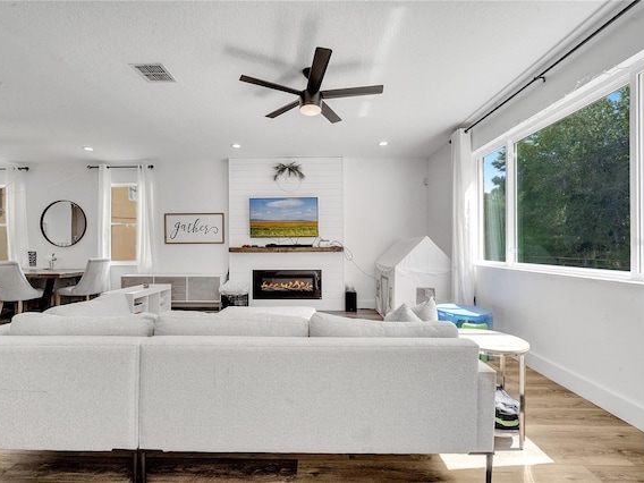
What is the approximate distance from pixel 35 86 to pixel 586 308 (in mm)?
4965

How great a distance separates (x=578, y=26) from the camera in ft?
7.06

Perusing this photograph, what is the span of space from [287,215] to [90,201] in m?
3.62

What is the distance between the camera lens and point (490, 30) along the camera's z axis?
84.8 inches

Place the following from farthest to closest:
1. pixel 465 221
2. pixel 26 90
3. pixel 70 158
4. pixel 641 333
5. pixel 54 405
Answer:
pixel 70 158, pixel 465 221, pixel 26 90, pixel 641 333, pixel 54 405

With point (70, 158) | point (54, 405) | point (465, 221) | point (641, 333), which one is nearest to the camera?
point (54, 405)

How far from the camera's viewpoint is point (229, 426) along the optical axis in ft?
4.59

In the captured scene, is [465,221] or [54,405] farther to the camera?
[465,221]

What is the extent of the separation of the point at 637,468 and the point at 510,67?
9.04 ft

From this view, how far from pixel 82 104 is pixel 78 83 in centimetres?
54

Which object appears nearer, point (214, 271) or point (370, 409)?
point (370, 409)

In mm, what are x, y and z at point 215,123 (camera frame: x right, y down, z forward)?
(-1275, -1420, 3714)

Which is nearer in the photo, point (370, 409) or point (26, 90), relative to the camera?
point (370, 409)

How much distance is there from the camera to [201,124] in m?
3.75

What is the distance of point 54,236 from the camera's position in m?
5.49

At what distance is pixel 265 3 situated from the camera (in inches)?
73.4

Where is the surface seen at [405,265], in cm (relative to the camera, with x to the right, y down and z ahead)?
(107, 32, 409)

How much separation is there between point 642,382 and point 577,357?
1.54ft

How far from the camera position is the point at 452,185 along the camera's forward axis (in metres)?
4.09

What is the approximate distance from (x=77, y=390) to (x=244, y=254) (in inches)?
153

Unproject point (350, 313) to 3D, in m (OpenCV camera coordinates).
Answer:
(0.45, 1.14, 4.95)

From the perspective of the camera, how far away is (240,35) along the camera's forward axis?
2141 mm

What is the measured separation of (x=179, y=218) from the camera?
5434mm
